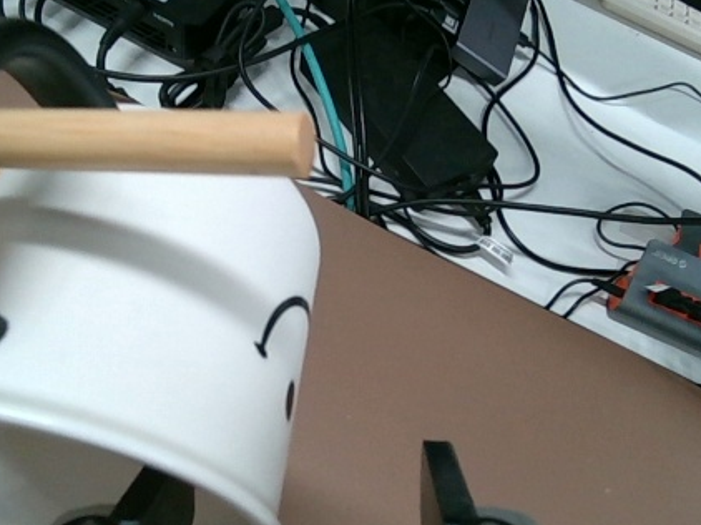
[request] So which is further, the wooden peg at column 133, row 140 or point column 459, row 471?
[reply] Point column 459, row 471, by depth.
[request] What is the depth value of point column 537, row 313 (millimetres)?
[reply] That's 494 mm.
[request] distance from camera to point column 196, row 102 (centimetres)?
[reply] Point column 196, row 102 sits about 52.8 cm away.
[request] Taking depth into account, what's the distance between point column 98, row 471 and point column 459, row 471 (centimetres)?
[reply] About 9.6 cm, straight-line.
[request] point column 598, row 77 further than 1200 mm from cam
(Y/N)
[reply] N.
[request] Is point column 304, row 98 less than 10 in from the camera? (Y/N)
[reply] N.
